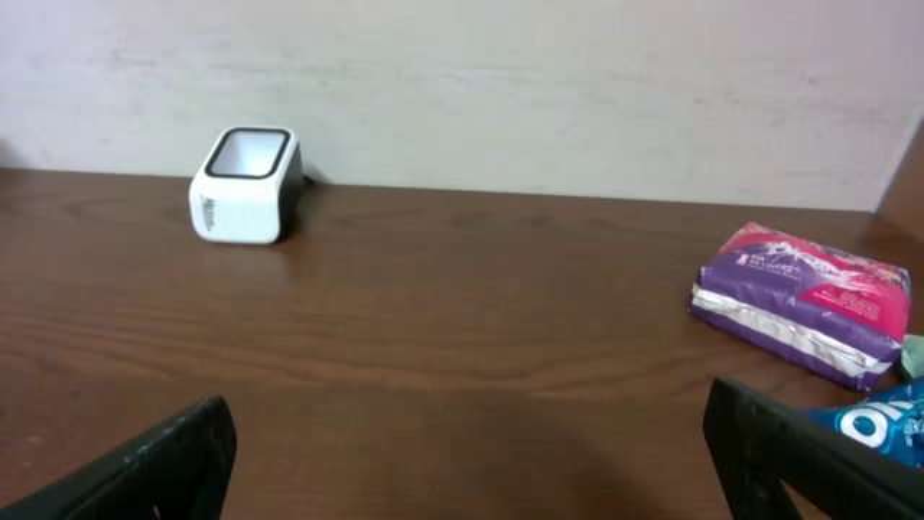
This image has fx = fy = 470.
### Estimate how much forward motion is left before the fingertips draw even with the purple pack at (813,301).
0.224 m

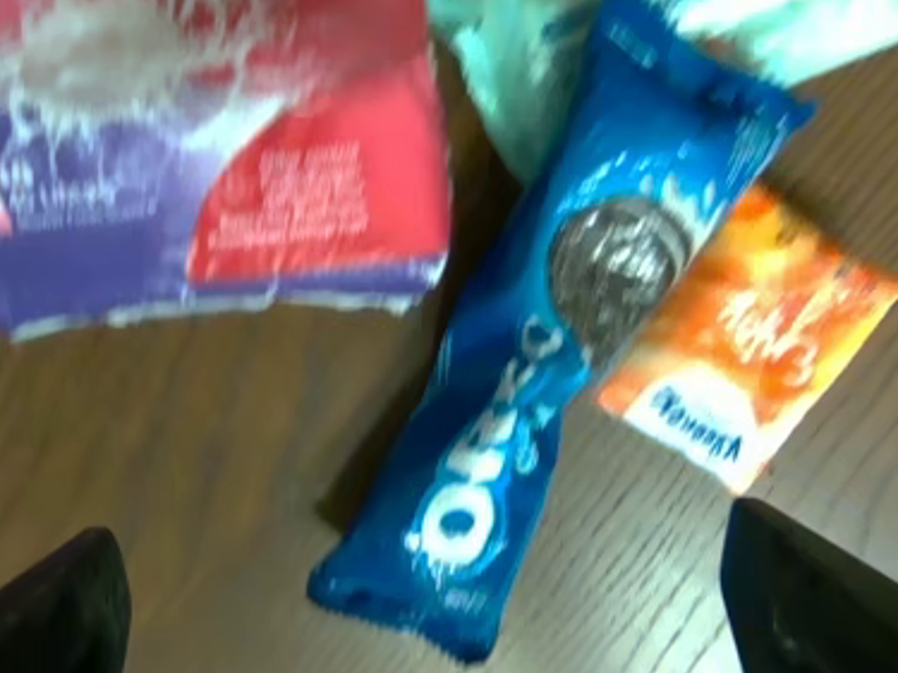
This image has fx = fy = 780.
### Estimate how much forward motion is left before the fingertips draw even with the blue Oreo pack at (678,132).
0.124 m

